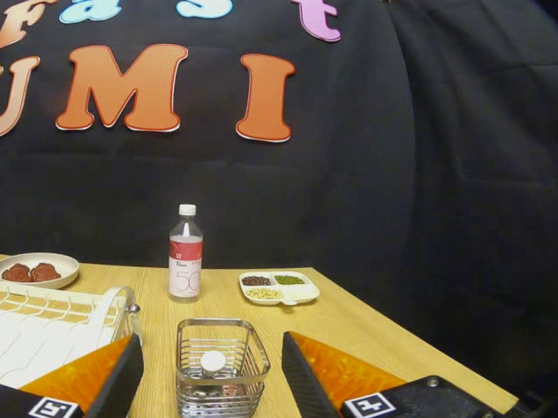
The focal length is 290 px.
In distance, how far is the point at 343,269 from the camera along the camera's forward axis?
85.8 centimetres

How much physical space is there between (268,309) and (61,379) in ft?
1.409

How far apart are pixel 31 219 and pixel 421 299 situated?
1.190 meters

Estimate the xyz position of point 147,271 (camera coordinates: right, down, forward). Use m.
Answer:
(-0.300, 0.166, 0.602)

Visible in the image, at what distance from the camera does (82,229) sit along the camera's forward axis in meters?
0.617

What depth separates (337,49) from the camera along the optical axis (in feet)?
2.644

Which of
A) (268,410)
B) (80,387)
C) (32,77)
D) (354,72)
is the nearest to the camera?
(80,387)

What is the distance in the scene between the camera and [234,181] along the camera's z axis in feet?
2.418

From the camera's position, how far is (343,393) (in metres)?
0.085

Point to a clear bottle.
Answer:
[184, 253]

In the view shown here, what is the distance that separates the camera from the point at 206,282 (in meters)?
0.576

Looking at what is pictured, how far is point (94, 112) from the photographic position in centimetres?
59.4

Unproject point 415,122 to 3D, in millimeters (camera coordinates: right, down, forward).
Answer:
(470, -324, 850)

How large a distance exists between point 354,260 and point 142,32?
39.08 inches

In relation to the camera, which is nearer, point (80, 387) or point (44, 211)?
point (80, 387)

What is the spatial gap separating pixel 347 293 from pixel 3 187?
3.097 feet

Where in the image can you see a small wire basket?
(246,385)

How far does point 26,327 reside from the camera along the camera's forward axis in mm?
242

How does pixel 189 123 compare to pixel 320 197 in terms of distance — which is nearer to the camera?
pixel 189 123

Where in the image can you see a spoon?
[212,362]
